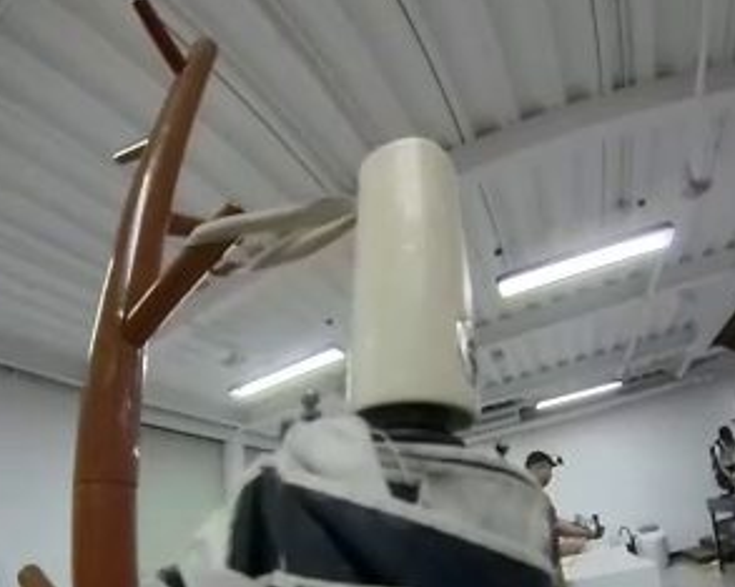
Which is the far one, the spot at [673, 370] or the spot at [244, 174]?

the spot at [673, 370]

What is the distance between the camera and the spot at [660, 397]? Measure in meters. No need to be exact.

around 4.3m

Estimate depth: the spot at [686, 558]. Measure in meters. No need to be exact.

around 3.2m

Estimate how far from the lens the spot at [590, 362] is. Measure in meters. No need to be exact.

around 4.1m

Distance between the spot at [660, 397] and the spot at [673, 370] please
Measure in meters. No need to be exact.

around 0.4m

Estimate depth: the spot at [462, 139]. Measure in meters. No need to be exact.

around 1.9m

